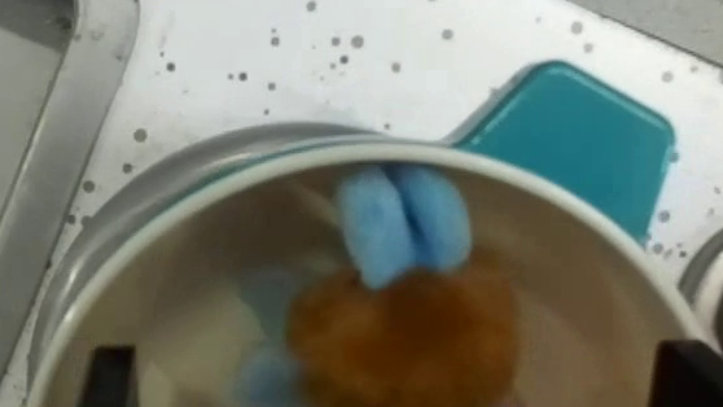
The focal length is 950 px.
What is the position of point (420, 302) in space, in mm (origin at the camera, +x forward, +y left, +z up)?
(177, -11, -18)

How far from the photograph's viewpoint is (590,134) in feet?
0.776

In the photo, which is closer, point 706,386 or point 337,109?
point 706,386

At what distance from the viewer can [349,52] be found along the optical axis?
23.2 centimetres

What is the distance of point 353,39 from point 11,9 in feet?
0.397

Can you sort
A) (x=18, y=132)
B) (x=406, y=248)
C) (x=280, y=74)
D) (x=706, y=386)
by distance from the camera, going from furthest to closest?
(x=18, y=132)
(x=280, y=74)
(x=406, y=248)
(x=706, y=386)

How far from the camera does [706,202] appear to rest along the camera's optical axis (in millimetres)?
245

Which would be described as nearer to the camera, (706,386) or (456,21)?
(706,386)

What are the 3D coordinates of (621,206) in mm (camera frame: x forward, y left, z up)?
(239, -62, -1)

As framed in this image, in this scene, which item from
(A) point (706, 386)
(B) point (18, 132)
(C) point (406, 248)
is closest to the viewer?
(A) point (706, 386)

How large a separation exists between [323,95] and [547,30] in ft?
0.181

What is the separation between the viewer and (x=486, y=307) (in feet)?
0.590

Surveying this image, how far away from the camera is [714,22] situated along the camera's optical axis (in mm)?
832

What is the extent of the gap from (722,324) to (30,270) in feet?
0.553

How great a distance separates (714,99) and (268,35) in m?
0.108

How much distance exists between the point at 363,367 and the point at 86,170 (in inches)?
3.67

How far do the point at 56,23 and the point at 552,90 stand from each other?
151 millimetres

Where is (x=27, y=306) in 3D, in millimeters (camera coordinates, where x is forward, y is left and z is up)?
(227, 83, -25)

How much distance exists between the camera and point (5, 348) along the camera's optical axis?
0.748ft

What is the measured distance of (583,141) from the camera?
236 millimetres

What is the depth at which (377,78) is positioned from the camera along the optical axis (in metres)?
0.234

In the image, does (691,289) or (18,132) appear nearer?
(691,289)

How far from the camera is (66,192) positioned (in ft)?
0.739
